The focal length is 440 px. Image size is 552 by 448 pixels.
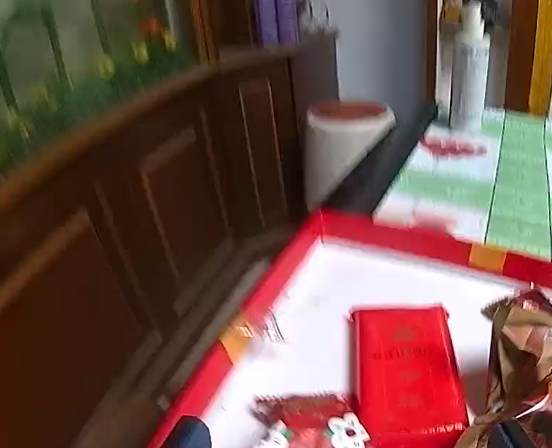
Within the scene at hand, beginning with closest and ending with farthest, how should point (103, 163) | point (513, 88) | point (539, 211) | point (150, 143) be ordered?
point (539, 211), point (103, 163), point (150, 143), point (513, 88)

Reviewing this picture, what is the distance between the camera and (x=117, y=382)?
101.8 cm

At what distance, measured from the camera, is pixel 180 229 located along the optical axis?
1.216 metres

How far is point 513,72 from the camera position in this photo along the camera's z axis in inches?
50.20

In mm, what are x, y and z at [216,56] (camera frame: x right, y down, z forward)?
(-187, -500, 1246)

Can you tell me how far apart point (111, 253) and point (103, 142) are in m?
0.252

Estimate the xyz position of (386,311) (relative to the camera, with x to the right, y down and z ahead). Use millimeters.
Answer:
(64, 50, 248)

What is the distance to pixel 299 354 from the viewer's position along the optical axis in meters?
0.248

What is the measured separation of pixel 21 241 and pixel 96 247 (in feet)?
0.668

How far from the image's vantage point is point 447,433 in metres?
0.174

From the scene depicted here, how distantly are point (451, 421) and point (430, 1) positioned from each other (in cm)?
135.5

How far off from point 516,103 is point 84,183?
1.324 m

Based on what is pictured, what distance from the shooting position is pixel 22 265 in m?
0.756

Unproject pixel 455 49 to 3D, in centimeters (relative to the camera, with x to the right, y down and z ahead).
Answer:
(21.1, -22.8, 49.3)

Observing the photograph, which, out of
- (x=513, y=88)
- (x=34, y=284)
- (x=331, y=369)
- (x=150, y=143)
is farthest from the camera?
(x=513, y=88)

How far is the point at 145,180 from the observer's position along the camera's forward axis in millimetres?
1060

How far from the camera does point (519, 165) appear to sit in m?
0.451

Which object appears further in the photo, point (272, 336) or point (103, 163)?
point (103, 163)

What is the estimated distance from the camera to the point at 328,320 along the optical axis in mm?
269

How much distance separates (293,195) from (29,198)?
977 mm

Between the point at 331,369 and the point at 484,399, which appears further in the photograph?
the point at 331,369

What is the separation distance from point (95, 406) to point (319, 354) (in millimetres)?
915

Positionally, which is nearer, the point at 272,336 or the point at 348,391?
the point at 348,391
